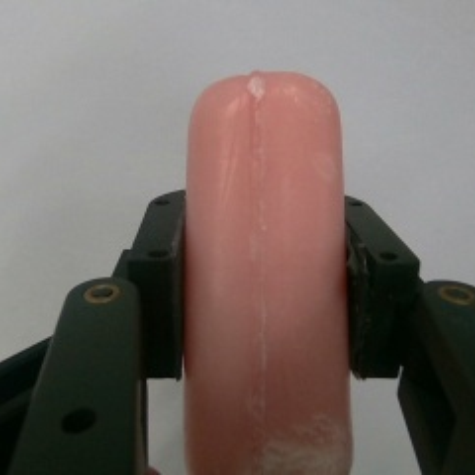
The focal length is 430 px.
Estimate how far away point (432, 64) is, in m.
0.200
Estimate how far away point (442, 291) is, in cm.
7.2
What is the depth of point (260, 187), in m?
0.069
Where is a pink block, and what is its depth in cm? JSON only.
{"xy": [266, 375], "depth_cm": 6.6}
